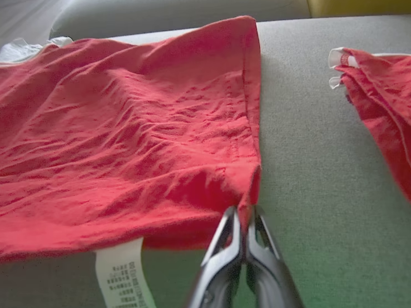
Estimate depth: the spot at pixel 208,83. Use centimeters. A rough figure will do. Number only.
24
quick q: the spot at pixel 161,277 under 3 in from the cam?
Nope.
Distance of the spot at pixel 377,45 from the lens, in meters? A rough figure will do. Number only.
0.28
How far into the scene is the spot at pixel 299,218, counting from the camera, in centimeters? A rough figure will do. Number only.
17
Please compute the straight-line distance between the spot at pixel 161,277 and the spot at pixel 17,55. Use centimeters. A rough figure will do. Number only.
42
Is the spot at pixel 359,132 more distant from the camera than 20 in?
Nope.
